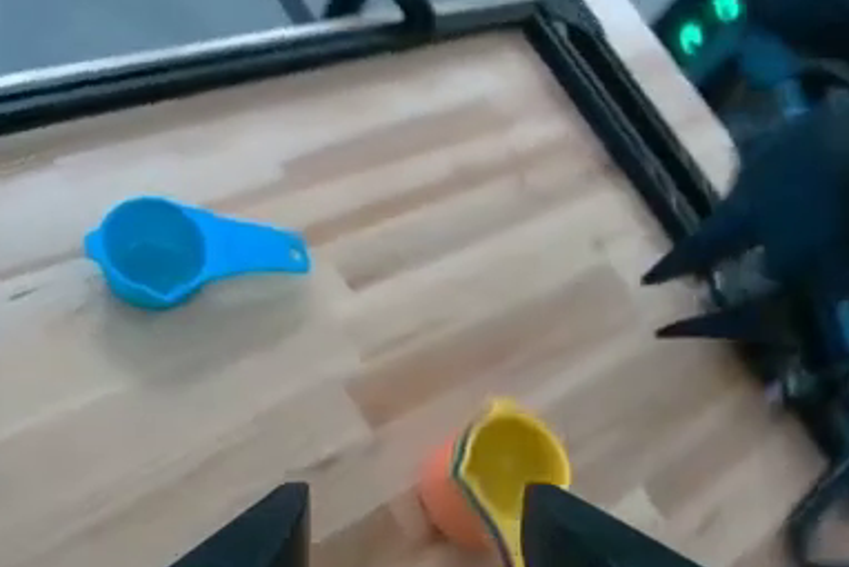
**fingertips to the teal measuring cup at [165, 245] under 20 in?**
yes

